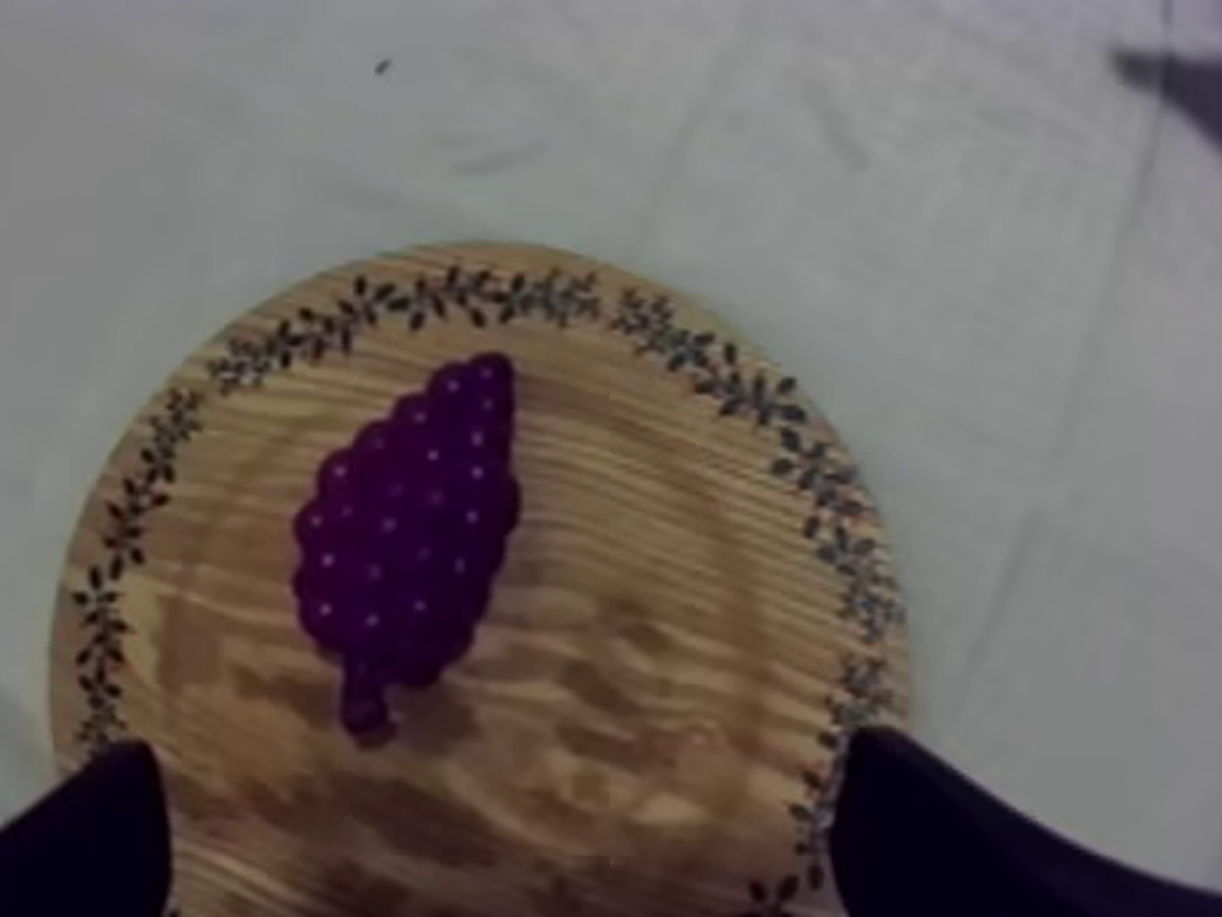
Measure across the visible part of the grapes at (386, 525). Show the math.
Actual size ≈ 7.7 cm
Endpoints: (313, 489), (493, 579)
Apparent size = √((493 - 313)² + (579 - 489)²) = 201 px
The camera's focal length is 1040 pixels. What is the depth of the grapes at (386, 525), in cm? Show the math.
Distance = focal length × actual size / apparent size = 1040 × 7.7 / 201 = 39.8 cm
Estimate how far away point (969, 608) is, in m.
0.338
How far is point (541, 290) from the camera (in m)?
0.390
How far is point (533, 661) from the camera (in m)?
0.368
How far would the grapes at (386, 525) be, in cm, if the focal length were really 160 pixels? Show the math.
Distance = focal length × actual size / apparent size = 160 × 7.7 / 201 = 6.1 cm
